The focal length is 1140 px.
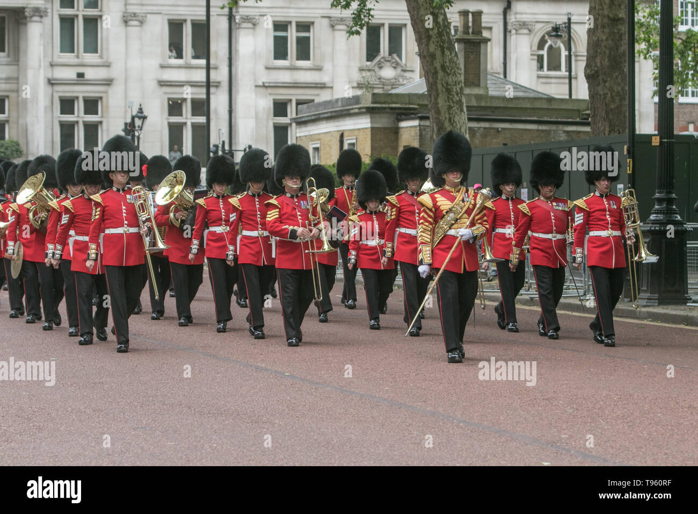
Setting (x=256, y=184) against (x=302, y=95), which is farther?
(x=302, y=95)

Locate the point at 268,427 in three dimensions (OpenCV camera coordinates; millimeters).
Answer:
(-497, 1046, 6992)

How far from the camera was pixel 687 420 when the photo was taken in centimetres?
720

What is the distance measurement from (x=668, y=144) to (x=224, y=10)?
35242mm

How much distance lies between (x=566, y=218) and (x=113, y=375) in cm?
516

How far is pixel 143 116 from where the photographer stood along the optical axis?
2994 cm

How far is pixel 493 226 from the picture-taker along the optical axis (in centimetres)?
1224

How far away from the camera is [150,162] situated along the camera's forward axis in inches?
605

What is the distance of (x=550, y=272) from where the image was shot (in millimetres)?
11633

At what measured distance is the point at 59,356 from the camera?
10.2 meters

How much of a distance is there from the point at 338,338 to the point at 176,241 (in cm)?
269

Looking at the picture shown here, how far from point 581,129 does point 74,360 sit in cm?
2157

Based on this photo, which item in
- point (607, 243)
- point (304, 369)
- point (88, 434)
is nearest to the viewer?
point (88, 434)

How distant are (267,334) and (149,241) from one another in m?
1.63

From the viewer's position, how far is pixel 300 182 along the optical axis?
444 inches

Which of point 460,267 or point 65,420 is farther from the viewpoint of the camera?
point 460,267

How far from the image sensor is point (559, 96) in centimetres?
4988

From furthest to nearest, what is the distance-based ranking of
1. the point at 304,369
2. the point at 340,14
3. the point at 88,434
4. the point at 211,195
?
1. the point at 340,14
2. the point at 211,195
3. the point at 304,369
4. the point at 88,434

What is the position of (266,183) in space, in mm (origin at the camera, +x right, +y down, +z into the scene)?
(-982, -874, 13547)

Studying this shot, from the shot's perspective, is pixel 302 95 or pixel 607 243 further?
pixel 302 95

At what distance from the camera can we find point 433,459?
20.1ft

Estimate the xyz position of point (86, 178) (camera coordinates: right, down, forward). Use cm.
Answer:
(-257, -77, 1113)

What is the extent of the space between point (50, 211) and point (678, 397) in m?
7.16
